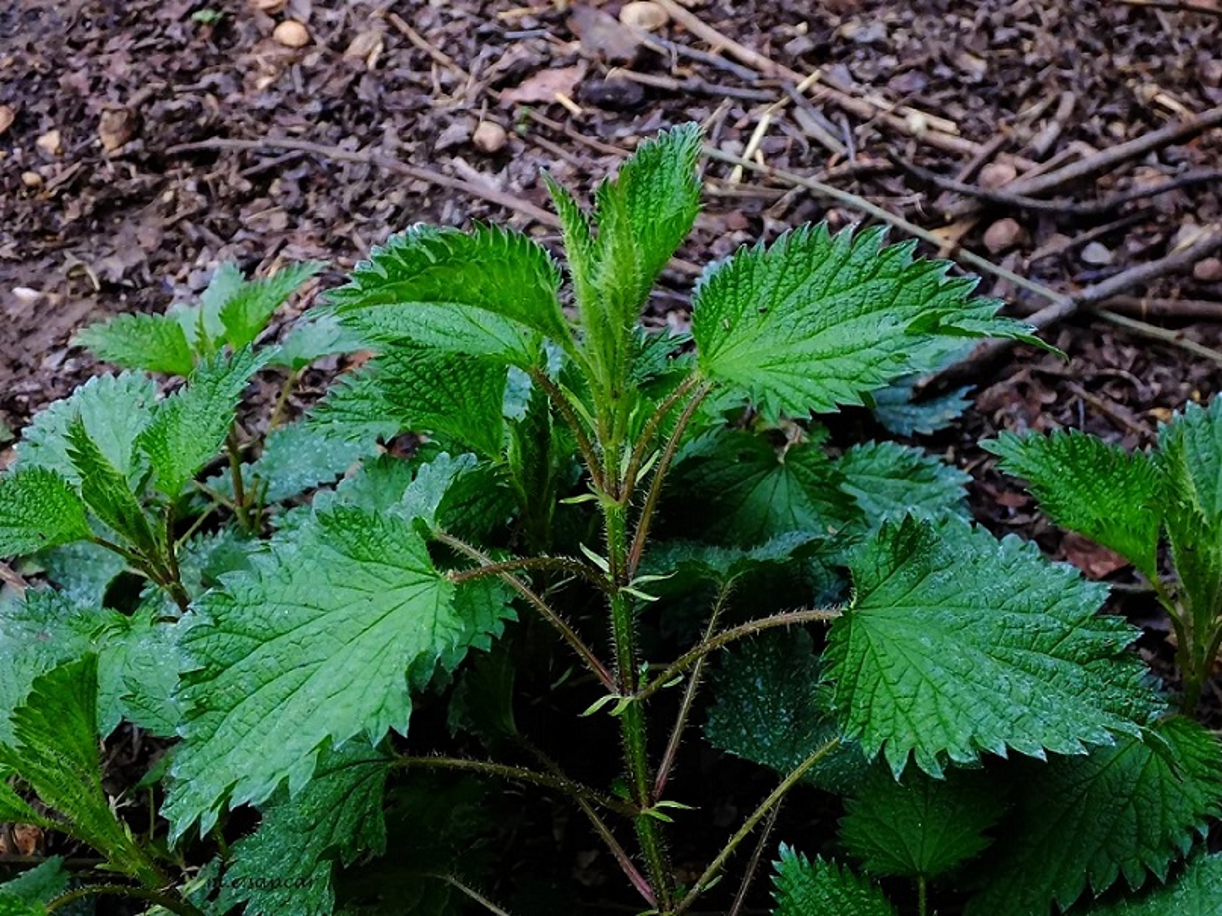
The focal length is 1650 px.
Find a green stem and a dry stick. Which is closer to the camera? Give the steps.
Green stem: at (626, 688), depth ≈ 40.8 cm
Dry stick: at (879, 214), depth ≈ 63.5 cm
Comparison: 40.8 < 63.5
Closer: green stem
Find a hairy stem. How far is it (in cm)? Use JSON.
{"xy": [523, 777], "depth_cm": 41.6}
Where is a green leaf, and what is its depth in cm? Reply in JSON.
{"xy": [308, 656], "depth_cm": 36.9}
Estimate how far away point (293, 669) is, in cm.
36.7
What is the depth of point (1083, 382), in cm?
59.0
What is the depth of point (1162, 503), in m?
0.450
